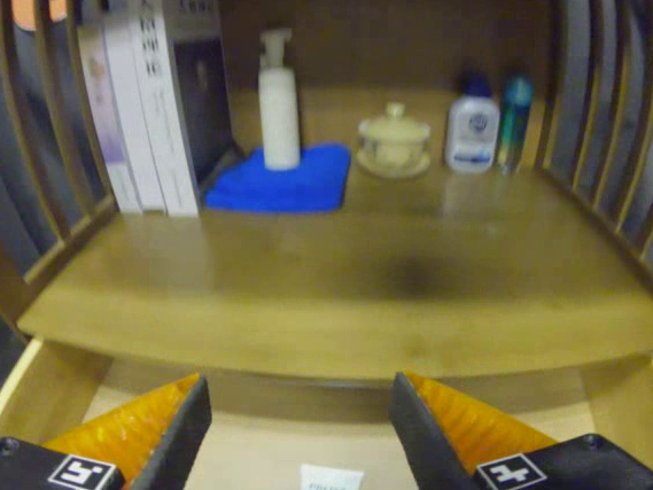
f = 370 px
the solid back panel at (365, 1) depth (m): 0.349
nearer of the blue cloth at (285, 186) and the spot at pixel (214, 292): spot at pixel (214, 292)
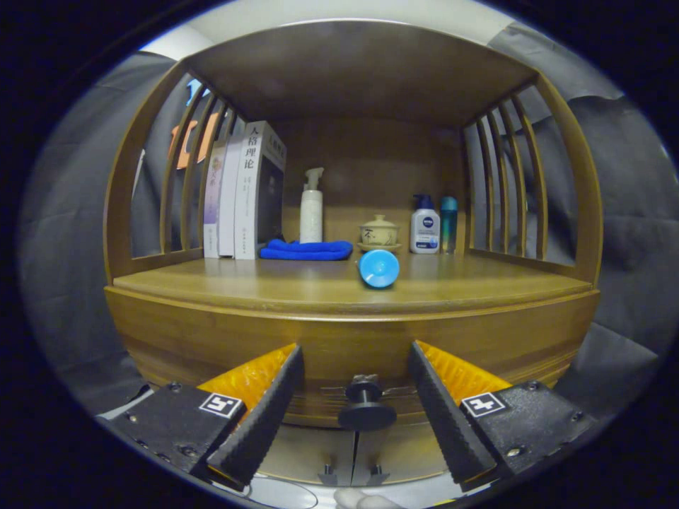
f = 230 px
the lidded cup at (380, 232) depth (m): 0.419
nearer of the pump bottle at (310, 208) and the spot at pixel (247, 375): spot at pixel (247, 375)
